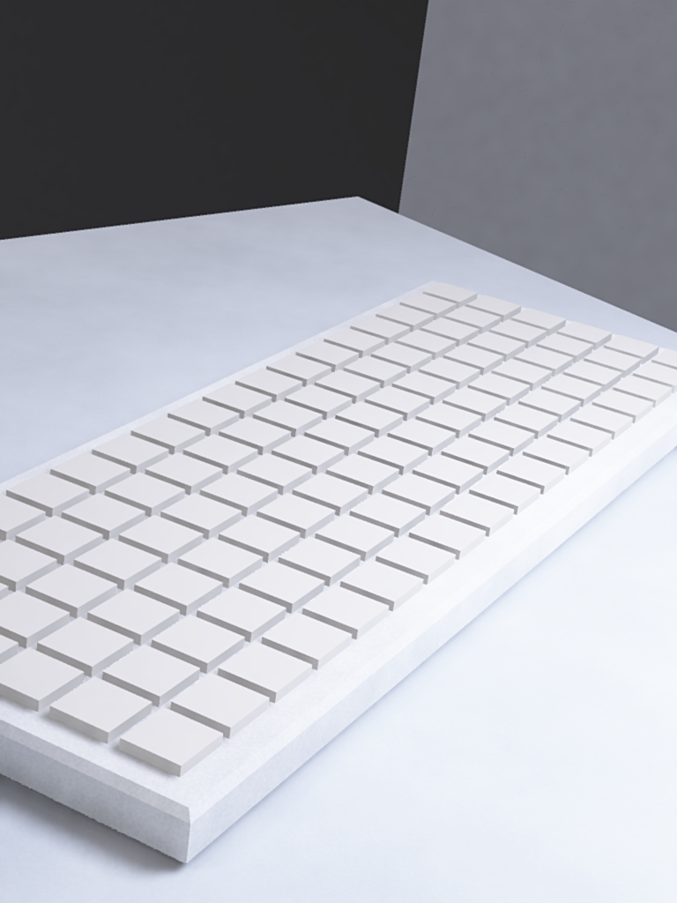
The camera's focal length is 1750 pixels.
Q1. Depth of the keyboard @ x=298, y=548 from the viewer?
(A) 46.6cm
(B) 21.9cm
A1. A

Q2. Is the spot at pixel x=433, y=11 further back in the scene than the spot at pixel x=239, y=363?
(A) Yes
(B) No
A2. A

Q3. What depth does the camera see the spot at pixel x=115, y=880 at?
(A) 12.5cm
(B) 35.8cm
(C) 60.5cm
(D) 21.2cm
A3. B

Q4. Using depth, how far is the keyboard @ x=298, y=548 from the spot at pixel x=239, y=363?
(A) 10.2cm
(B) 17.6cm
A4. B

